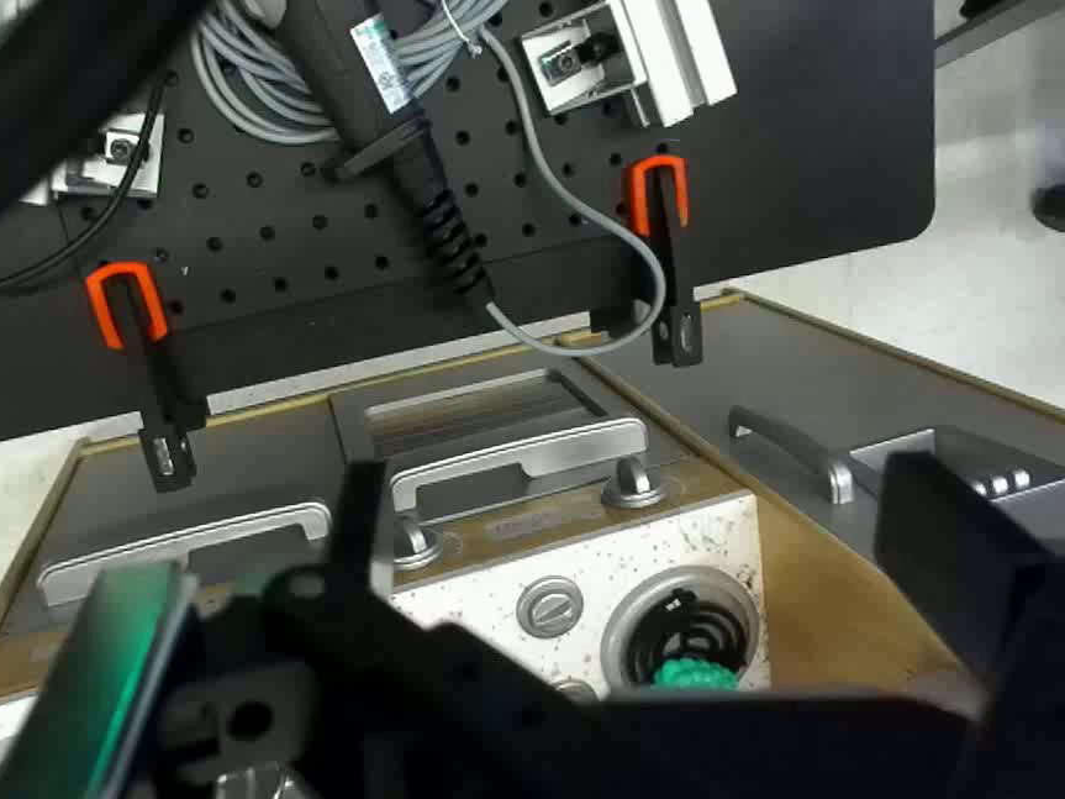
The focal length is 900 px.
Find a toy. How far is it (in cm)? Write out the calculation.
Pixel: (695, 672)
Edge pixels: (653, 671), (737, 674)
Size in pixels = sqrt((737 - 653)^2 + (674 - 671)^2) = 84 px
Actual size: about 6.9 cm
Depth = focal length * actual size / size in pixels = 900 * 6.9 / 84 = 73.9 cm
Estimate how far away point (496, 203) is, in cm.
45.2
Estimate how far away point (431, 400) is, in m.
1.118
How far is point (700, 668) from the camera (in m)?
0.721
